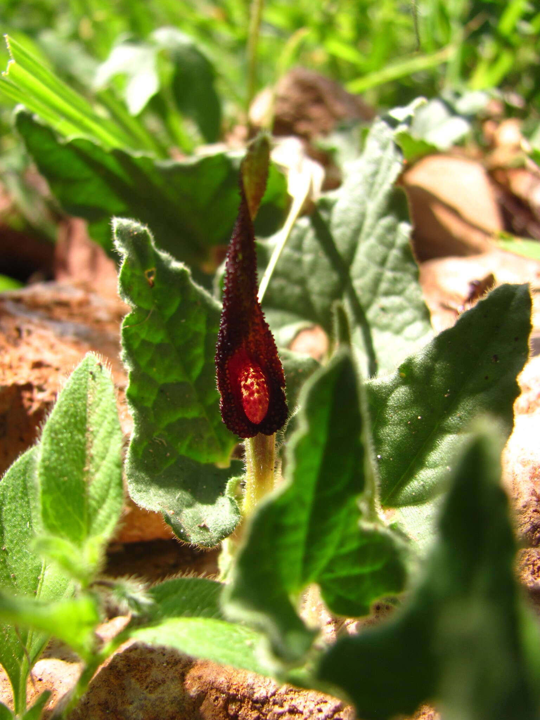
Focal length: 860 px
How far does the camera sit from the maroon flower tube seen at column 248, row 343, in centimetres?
Estimated at 9.3 centimetres.

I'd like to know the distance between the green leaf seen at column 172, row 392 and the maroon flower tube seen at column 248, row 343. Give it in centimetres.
I get 1.6 centimetres.

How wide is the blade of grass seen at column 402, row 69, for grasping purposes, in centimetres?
I'd put it at 0.3 centimetres.

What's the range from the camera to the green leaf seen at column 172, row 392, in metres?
Approximately 0.104 metres.

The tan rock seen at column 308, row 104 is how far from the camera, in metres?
The camera is 0.178 metres from the tan rock seen at column 308, row 104.

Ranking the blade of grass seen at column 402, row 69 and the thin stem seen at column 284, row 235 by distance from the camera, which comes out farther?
The blade of grass, I'd say.

